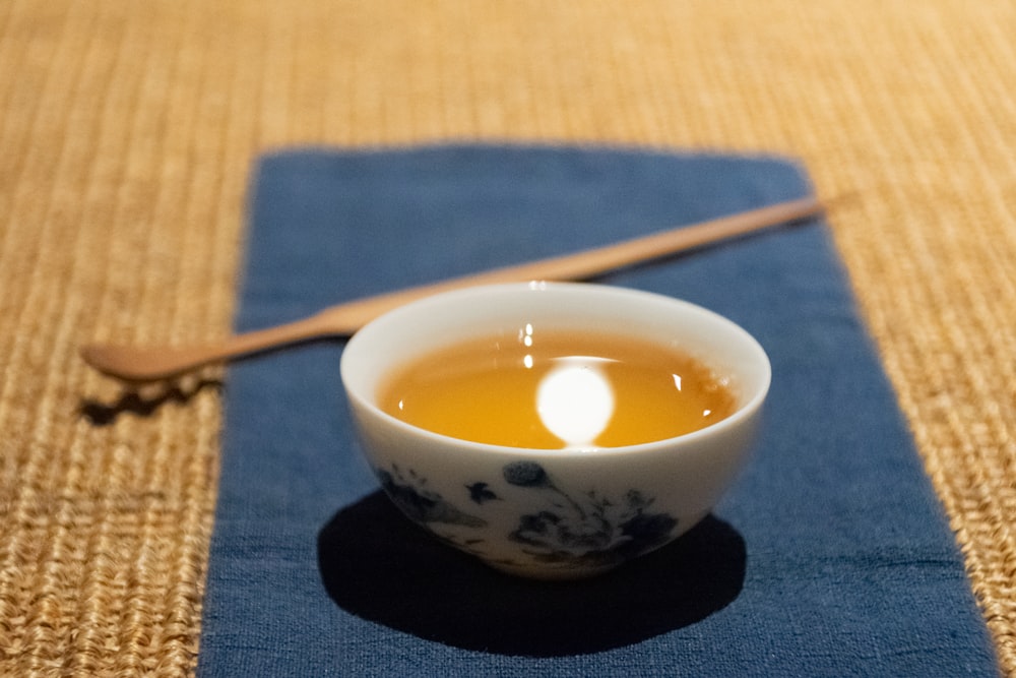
Input: Jaw opening for the ceramic bowl at (546, 481)?
a: 6.2 centimeters
b: 11.0 centimeters
Output: a
Input: What distance is the bamboo tea scoop from the camera at?
a: 4.5 centimeters
b: 37.4 centimeters
c: 18.4 centimeters
d: 9.1 centimeters
Output: b
Input: The length of the bamboo tea scoop is what?
a: 16.1 centimeters
b: 10.5 centimeters
Output: a
